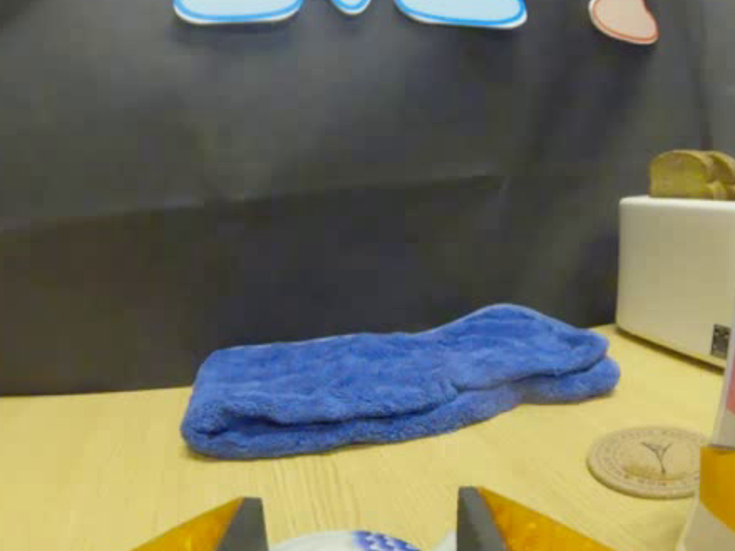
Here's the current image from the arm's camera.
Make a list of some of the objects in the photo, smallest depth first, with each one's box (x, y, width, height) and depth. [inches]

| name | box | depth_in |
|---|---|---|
| round wooden coaster | [588, 427, 120, 72] | 11.0 |
| blue towel | [181, 305, 438, 154] | 15.6 |

